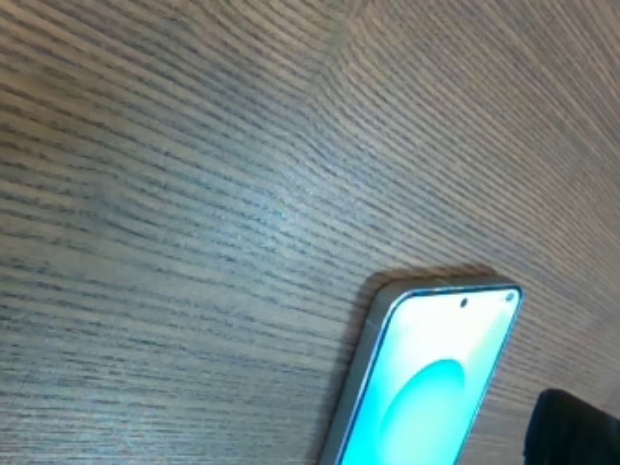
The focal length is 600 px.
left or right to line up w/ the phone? right
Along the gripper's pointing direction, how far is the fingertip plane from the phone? 79 mm
